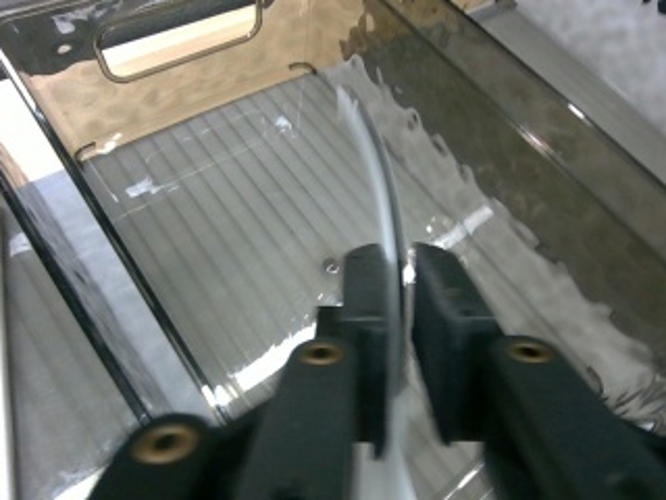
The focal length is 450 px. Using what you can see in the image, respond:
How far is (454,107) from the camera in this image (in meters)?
0.221

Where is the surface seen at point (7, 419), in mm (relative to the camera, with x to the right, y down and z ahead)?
(-125, 65, 180)

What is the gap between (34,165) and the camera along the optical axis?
0.757 feet

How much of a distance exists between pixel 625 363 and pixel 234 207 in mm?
209

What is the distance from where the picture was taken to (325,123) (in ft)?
0.881

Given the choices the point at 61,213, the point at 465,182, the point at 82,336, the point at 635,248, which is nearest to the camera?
the point at 635,248

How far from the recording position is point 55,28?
194mm

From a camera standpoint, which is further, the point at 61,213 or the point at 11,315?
the point at 61,213

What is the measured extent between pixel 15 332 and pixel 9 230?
5.1 centimetres

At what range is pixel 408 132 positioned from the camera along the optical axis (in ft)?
0.843

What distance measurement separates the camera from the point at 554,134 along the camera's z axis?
19.7cm

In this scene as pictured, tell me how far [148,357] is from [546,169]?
0.191 m

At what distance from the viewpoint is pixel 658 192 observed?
17.2cm

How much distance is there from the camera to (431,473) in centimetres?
18.6

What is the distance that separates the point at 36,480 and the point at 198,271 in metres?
0.099

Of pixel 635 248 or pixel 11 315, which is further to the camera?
pixel 11 315

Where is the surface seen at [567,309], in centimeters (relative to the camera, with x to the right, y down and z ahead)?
(11.7, 3.0, 21.8)
